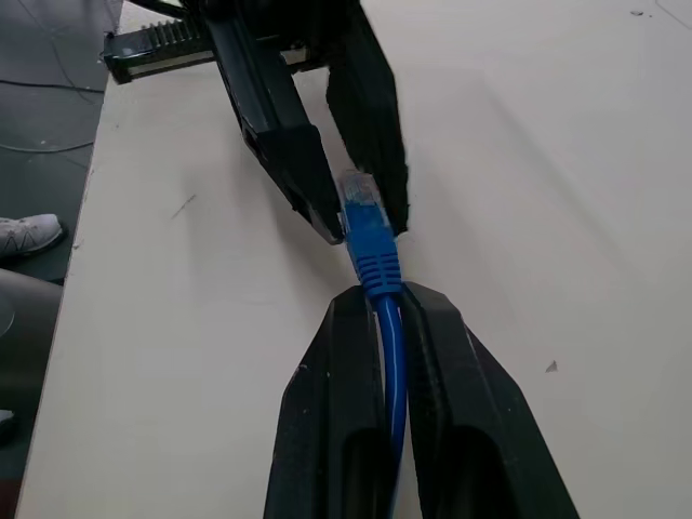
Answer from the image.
Which is further off, pixel (564, 207) or pixel (535, 368)?

Pixel (564, 207) is farther.

Which is the closer of the two, pixel (101, 182) or pixel (402, 404)?

Closer: pixel (402, 404)

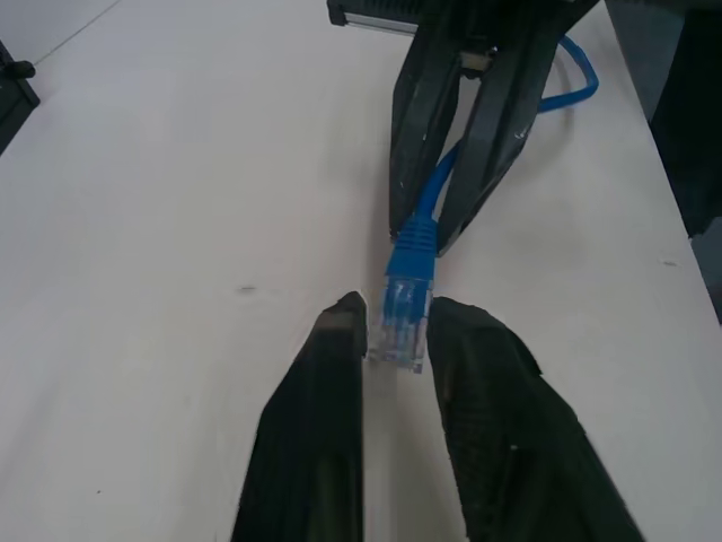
Which is further off, pixel (14, 150) or pixel (381, 480)?

Pixel (14, 150) is farther.

Which is the closer of the two, pixel (675, 229) or pixel (399, 208)?

Closer: pixel (399, 208)

